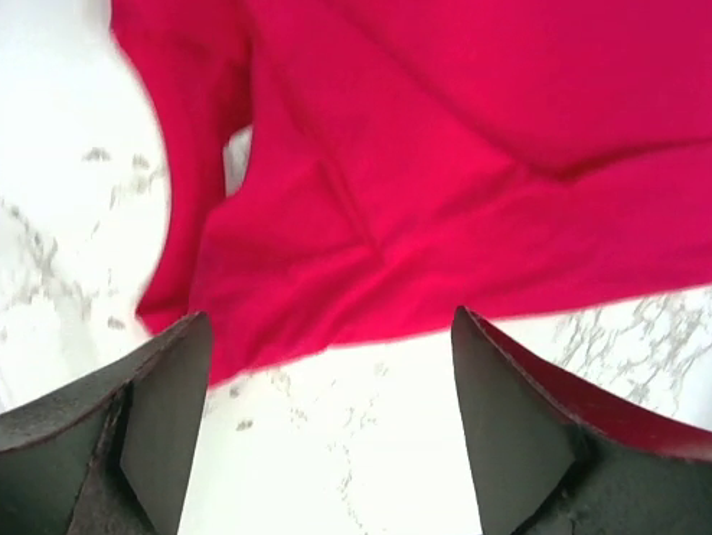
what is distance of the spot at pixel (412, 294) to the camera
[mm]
347
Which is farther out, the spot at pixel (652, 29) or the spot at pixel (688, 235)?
spot at pixel (688, 235)
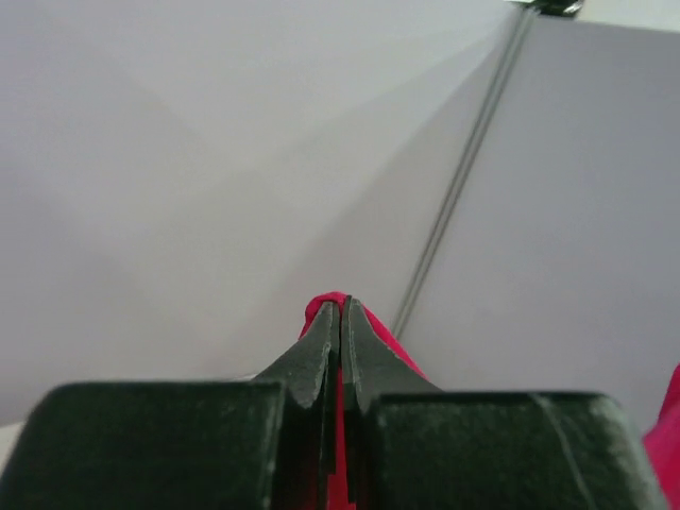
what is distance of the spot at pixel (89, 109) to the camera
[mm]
550
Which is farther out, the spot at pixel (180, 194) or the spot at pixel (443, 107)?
spot at pixel (443, 107)
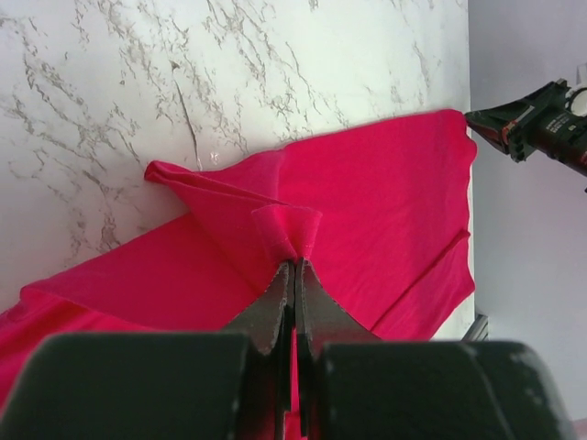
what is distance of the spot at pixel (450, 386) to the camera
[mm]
31
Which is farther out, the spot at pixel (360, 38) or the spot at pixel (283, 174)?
spot at pixel (360, 38)
